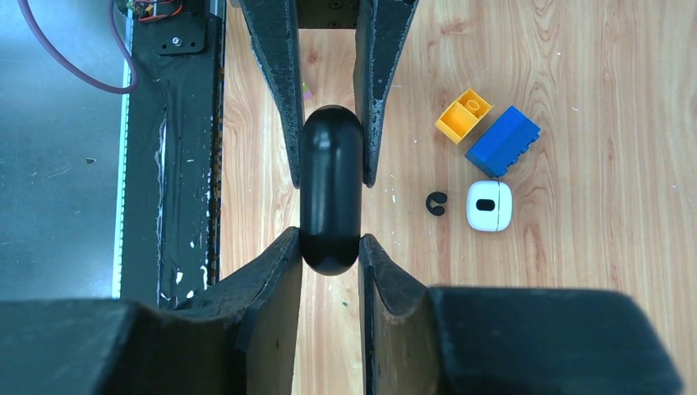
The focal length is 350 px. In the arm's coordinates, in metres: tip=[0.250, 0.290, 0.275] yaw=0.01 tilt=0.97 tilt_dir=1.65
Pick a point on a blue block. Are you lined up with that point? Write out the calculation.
Blue block: at (495, 152)
Spot straight below the gripper: (330, 238)
Gap right in the image: about 0.137 m
Gap up in the image: about 0.080 m
Image right, in the arm's axes = (cos(yaw), sin(yaw)) = (cos(0.01), sin(0.01)) = (1.000, 0.010)
Image up, in the arm's axes = (-sin(yaw), cos(yaw)) = (-0.010, 1.000)
Move = gap right * image right + gap up * image up = 0.137 * (1.000, 0.010) + 0.080 * (-0.010, 1.000) = (0.136, 0.081) m
Goal = tip + move = (0.250, 0.290) + (0.136, 0.081) = (0.386, 0.371) m
Distance to move = sqrt(0.136^2 + 0.081^2) = 0.158 m
Lined up (within 0.02 m)? 0.158 >= 0.02, so no
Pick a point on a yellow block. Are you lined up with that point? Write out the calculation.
Yellow block: at (458, 119)
Spot straight below the gripper: (330, 238)
Gap right in the image: about 0.099 m
Gap up in the image: about 0.112 m
Image right, in the arm's axes = (cos(yaw), sin(yaw)) = (cos(0.01), sin(0.01)) = (1.000, 0.010)
Image up, in the arm's axes = (-sin(yaw), cos(yaw)) = (-0.010, 1.000)
Move = gap right * image right + gap up * image up = 0.099 * (1.000, 0.010) + 0.112 * (-0.010, 1.000) = (0.098, 0.113) m
Goal = tip + move = (0.250, 0.290) + (0.098, 0.113) = (0.348, 0.403) m
Distance to move = sqrt(0.098^2 + 0.113^2) = 0.150 m
Lined up (within 0.02 m)? 0.150 >= 0.02, so no
